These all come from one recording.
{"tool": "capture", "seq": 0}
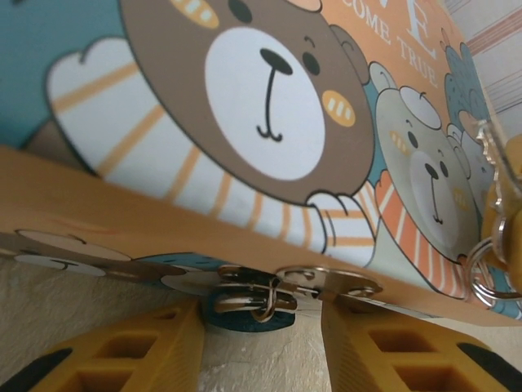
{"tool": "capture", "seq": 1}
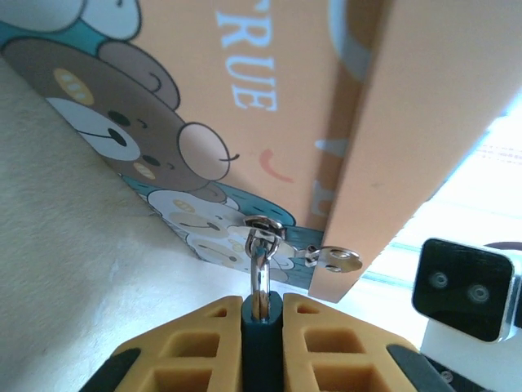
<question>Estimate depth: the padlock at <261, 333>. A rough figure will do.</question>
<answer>75 millimetres.</answer>
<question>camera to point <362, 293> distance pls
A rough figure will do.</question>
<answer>639 millimetres.</answer>
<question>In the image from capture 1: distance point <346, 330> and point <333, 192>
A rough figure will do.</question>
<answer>31 millimetres.</answer>
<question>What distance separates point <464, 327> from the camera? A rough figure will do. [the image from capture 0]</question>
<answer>209 millimetres.</answer>
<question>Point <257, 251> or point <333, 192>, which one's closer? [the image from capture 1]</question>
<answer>Point <333, 192>.</answer>
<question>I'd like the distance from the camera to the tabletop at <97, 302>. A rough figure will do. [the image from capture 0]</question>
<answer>88 millimetres.</answer>
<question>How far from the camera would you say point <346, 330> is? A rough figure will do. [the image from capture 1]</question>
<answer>70 millimetres.</answer>
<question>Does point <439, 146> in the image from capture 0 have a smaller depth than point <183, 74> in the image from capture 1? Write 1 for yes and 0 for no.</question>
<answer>0</answer>
